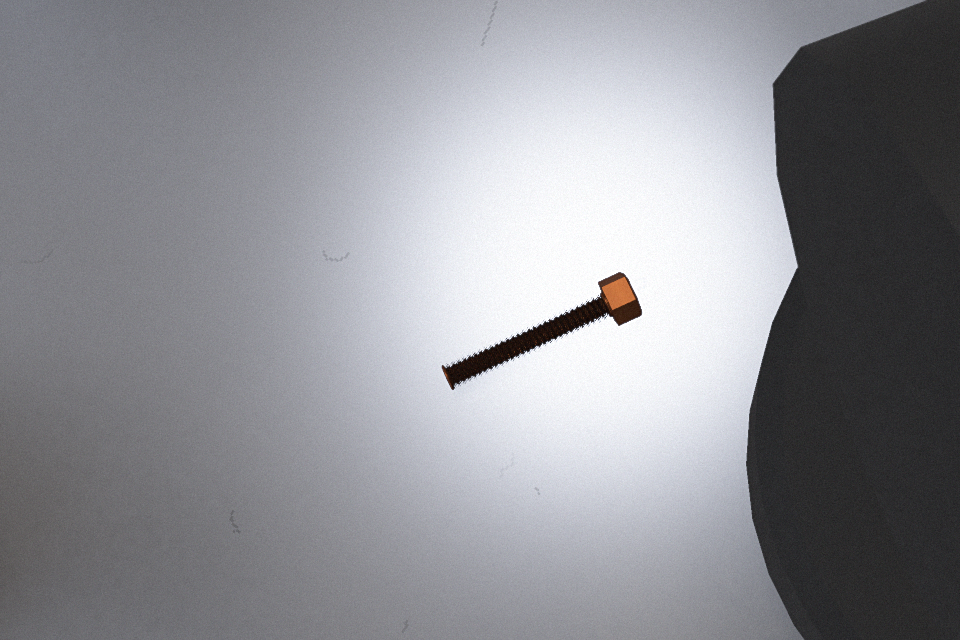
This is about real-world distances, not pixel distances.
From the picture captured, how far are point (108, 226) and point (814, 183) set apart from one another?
6.70 inches

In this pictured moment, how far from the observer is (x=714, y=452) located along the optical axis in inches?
10.75

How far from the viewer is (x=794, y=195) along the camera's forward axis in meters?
0.175

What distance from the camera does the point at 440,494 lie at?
0.909 feet

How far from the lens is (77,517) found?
0.284 m

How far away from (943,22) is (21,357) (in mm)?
201

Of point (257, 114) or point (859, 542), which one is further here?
point (257, 114)

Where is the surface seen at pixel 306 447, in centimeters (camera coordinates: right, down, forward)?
(-3.1, 2.3, 28.2)

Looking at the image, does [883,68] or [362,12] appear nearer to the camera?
[883,68]

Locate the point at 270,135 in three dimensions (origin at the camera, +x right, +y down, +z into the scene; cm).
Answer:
(-4.0, -3.5, 29.7)

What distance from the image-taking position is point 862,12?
0.948 feet

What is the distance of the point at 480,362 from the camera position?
276mm

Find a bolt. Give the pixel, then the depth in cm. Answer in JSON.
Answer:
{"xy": [608, 303], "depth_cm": 27.5}

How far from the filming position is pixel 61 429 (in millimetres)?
288

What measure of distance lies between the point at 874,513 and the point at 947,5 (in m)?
0.108

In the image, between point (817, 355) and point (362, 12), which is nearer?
point (817, 355)

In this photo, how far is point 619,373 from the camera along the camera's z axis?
27.8 centimetres
